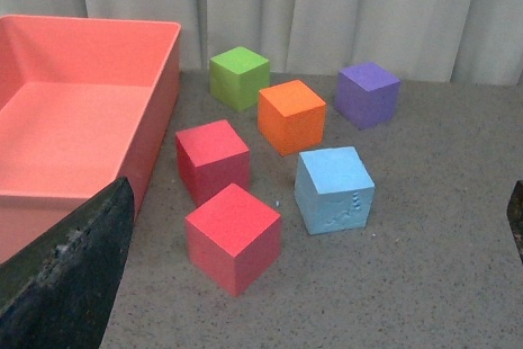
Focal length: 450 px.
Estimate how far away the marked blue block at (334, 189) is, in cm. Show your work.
Actual span ≈ 8.1 cm
Endpoints: (329, 149), (339, 229)
Span in the image = √((339 − 329)² + (229 − 149)²) = 81 px
Depth = focal length × actual span ÷ span in the image = 450 × 8.1 ÷ 81 = 45.0 cm
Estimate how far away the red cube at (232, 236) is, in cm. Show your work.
Actual span ≈ 7.9 cm
Endpoints: (201, 268), (265, 204)
Span in the image = √((265 − 201)² + (268 − 204)²) = 91 px
Depth = focal length × actual span ÷ span in the image = 450 × 7.9 ÷ 91 = 39.1 cm
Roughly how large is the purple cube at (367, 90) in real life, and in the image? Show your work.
Actual span ≈ 9.7 cm
Endpoints: (363, 129), (370, 62)
Span in the image = √((370 − 363)² + (129 − 62)²) = 67 px
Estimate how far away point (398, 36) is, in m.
0.691
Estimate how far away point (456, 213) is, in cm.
48.7
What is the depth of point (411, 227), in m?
0.465
